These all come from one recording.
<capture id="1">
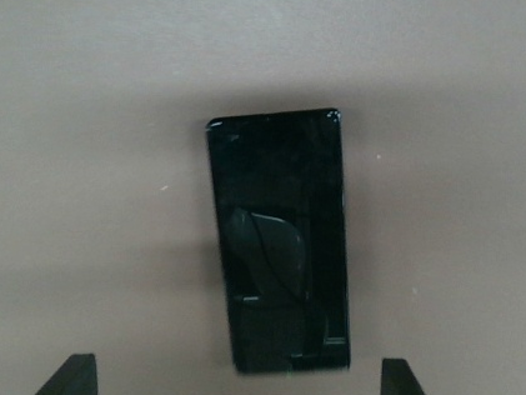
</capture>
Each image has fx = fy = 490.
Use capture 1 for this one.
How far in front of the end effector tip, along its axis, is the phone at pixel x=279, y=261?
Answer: 11.3 cm.
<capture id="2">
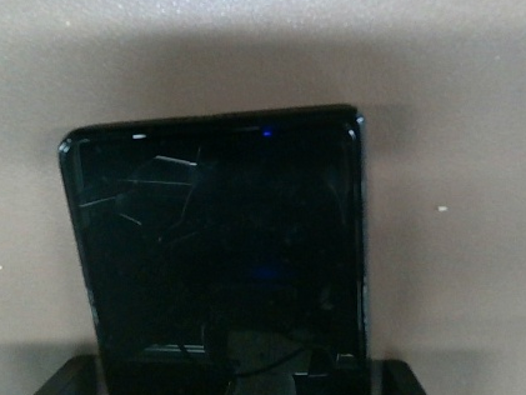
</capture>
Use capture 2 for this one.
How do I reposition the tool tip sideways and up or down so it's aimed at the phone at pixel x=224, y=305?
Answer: Left 0.2 cm; up 3.6 cm.
